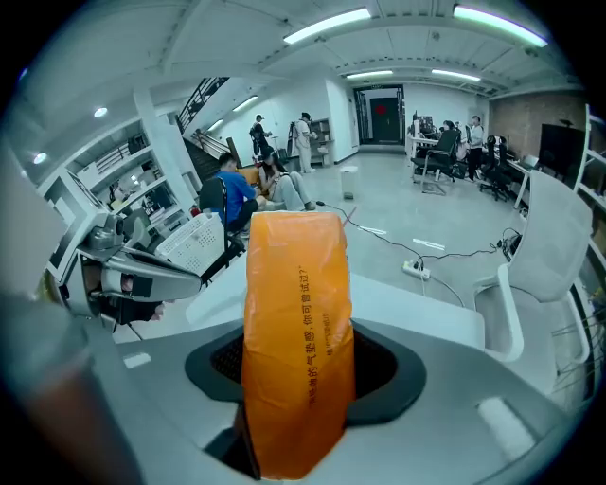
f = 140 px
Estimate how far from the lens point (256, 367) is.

7 centimeters

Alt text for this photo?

A fisheye view of a bright indoor workspace with several people in the background and a wrapped item up close.

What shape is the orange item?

It is a tall, roughly rectangular shape that narrows toward the bottom.

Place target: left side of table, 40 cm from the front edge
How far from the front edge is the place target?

40 cm

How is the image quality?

Fisheye distortion with dark corners

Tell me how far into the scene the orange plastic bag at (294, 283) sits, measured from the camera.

8 centimeters

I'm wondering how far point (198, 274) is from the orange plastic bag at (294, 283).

79 centimeters

